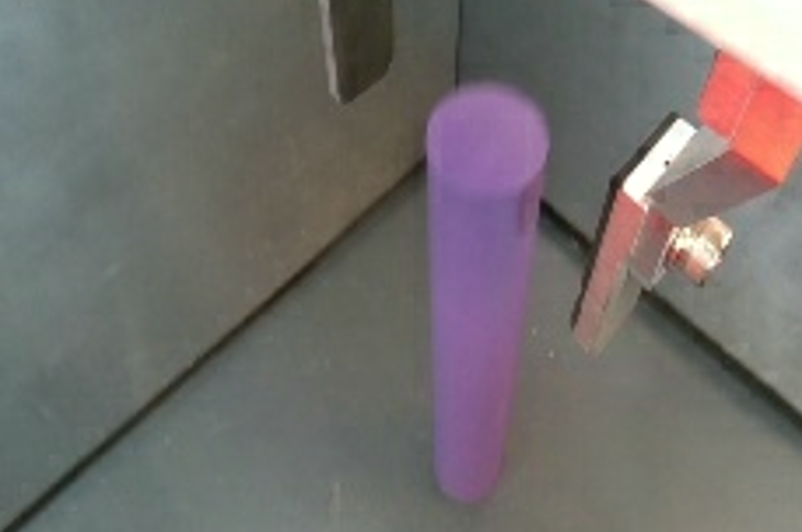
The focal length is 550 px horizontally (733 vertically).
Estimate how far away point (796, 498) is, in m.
0.25
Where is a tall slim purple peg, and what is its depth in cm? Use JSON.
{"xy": [485, 148], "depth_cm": 14.3}
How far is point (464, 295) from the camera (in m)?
0.16
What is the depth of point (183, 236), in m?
0.28
